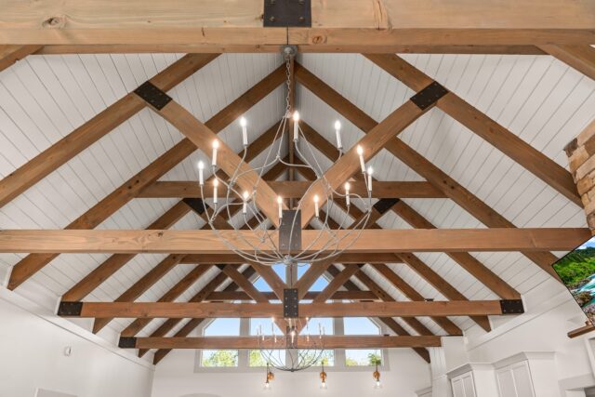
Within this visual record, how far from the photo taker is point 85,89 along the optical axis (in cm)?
398

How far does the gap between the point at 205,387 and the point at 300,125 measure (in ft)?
20.6

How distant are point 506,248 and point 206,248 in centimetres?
255

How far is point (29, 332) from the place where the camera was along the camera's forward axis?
5109 mm

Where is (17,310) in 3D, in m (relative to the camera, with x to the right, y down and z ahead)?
(-3.07, 1.22, 4.87)

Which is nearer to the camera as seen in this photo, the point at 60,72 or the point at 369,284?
the point at 60,72

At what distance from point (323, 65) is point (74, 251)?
353 cm

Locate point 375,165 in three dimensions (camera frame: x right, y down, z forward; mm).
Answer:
(1116, -468, 6395)

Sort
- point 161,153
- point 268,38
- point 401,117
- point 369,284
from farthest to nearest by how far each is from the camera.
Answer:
1. point 369,284
2. point 161,153
3. point 401,117
4. point 268,38

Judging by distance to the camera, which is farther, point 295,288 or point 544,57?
point 295,288

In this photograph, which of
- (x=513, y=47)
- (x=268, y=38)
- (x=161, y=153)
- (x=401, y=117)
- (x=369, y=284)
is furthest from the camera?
(x=369, y=284)

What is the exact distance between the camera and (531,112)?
3.84m

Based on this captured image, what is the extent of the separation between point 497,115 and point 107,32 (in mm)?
3556

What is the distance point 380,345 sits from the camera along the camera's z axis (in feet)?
26.9

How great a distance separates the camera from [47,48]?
3141mm

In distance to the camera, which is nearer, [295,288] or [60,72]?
[60,72]

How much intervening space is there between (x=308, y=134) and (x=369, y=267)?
352 centimetres

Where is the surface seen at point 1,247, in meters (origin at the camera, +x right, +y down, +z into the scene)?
(-2.43, 0.40, 3.65)

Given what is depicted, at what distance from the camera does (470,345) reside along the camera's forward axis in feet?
25.7

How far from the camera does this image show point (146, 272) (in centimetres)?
702

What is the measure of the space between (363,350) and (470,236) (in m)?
7.01

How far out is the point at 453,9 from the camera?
175cm

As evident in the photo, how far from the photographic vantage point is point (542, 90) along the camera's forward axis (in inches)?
143
